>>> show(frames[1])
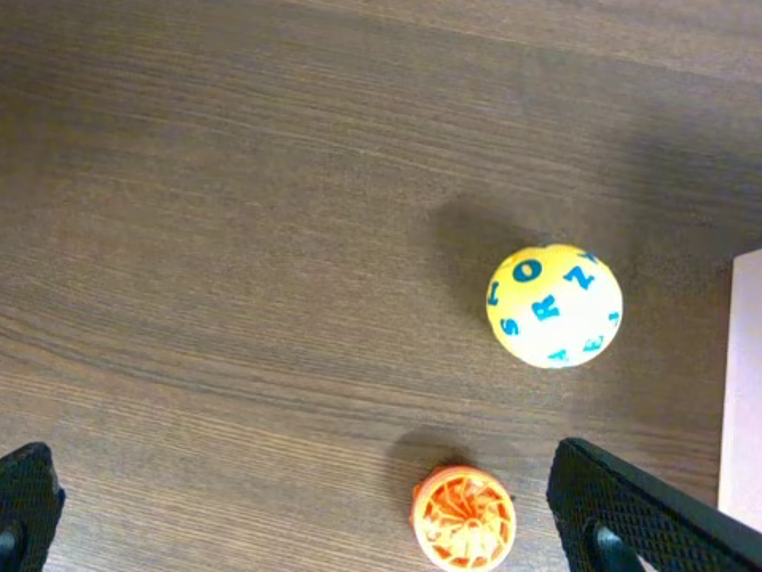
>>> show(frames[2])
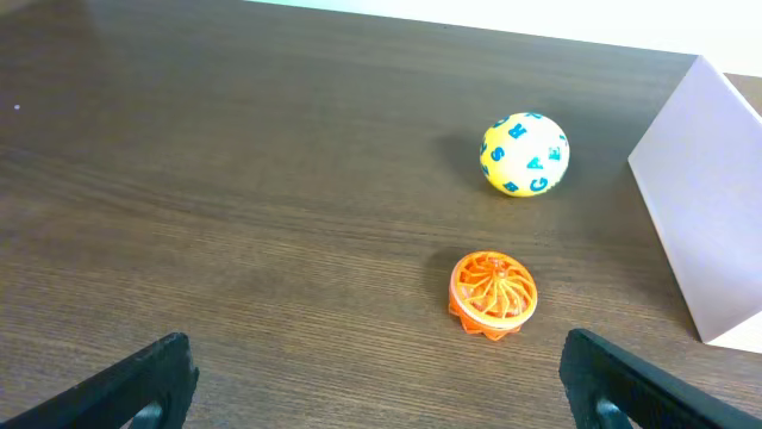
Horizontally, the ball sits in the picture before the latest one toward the right.
